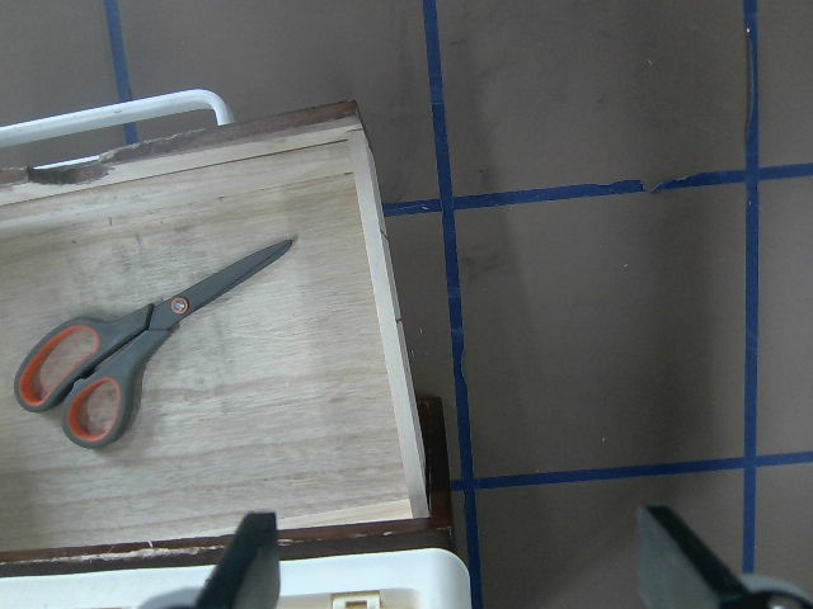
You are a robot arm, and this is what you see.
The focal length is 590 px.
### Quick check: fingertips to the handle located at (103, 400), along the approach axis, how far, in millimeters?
Estimated 210 millimeters.

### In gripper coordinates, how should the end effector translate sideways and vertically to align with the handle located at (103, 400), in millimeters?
It's 208 millimeters left and 24 millimeters down in the gripper's frame.

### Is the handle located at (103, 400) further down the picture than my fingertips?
No.

